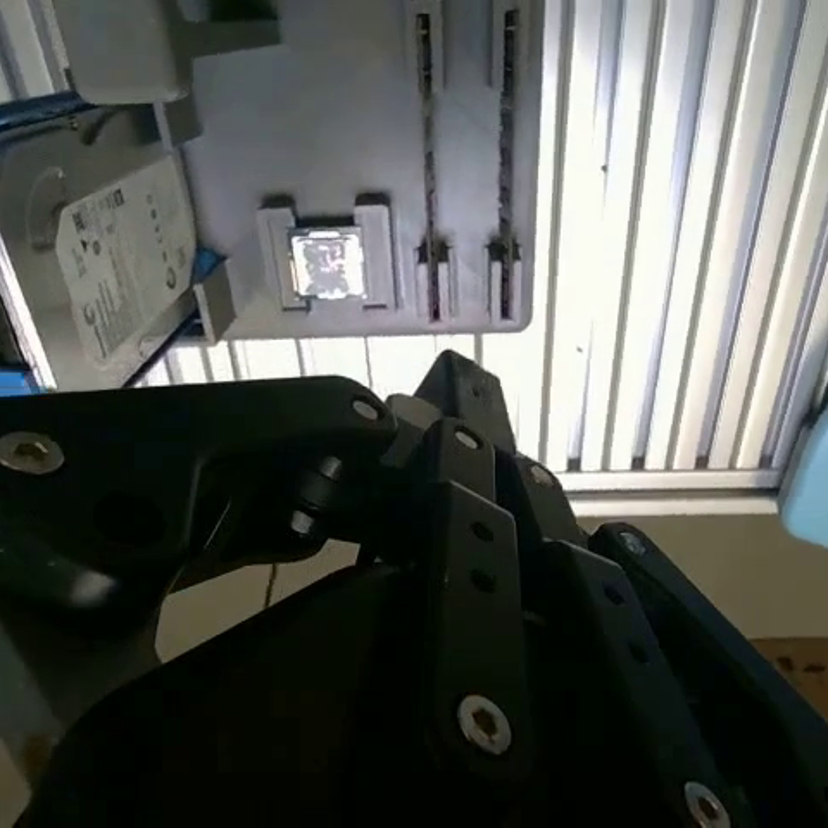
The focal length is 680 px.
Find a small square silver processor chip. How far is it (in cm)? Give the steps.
Position in the image: (328, 259)
Opposite edges: (325, 227), (329, 300)
Size in the image = sqrt((329 - 325)**2 + (300 - 227)**2) = 73 px
Real size ~ 3.6 cm
Depth = focal length * real size / size in the image = 680 * 3.6 / 73 = 33.5 cm
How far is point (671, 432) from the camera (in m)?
0.413
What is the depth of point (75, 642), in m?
0.067
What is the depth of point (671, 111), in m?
0.319
